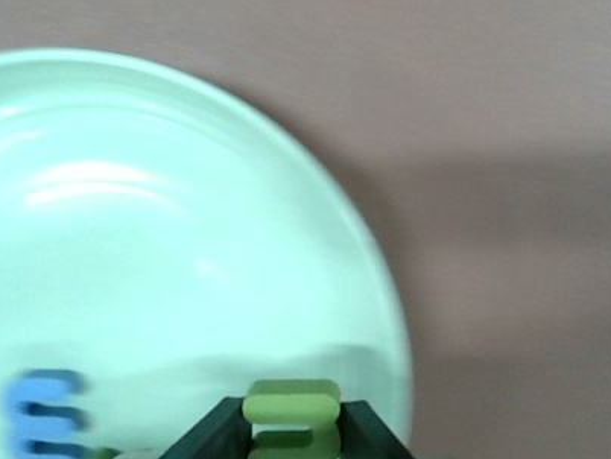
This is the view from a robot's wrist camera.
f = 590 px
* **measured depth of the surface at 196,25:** 19.0 centimetres.
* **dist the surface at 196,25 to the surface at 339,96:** 5.1 centimetres.
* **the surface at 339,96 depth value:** 18.9 centimetres.
